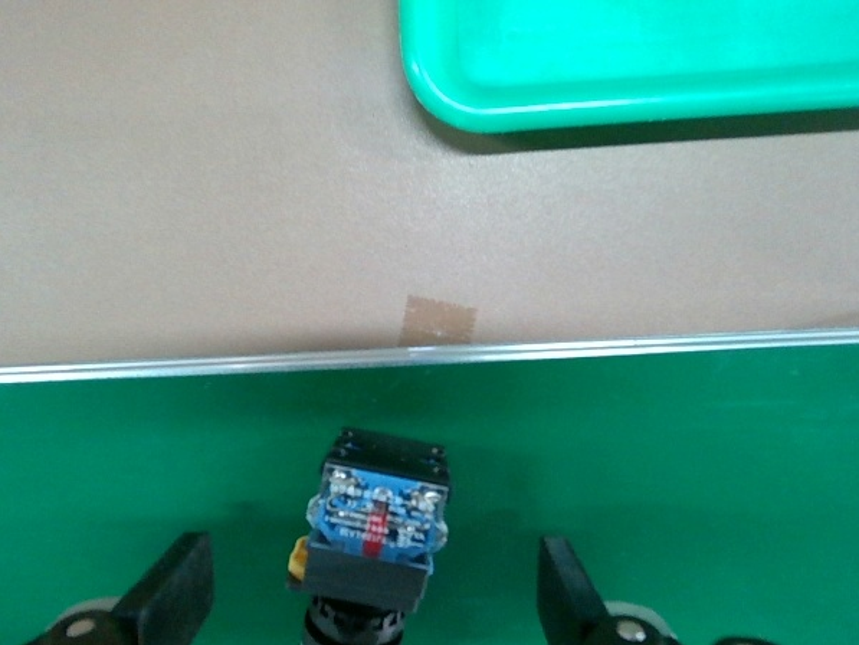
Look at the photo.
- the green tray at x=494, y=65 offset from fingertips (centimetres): right 4.2, up 16.3, forward 7.1
